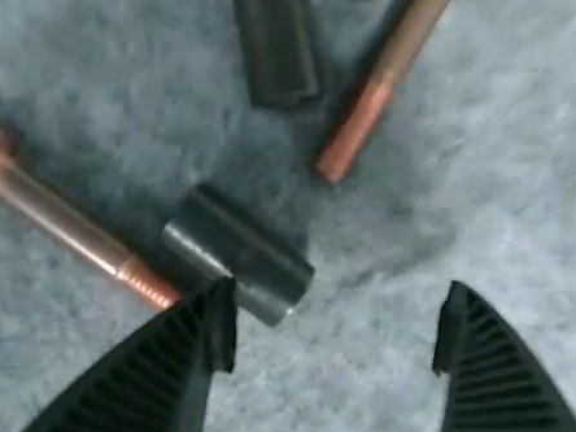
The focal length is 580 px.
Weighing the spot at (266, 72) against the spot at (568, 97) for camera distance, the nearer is the spot at (266, 72).
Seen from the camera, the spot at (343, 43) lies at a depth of 0.14 meters.
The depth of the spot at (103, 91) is 0.14 meters.
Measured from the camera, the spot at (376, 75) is 0.14 meters away.
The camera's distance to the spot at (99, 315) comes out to 0.14 meters.
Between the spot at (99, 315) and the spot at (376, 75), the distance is 0.09 meters.
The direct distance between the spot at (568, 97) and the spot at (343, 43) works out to 0.06 meters.
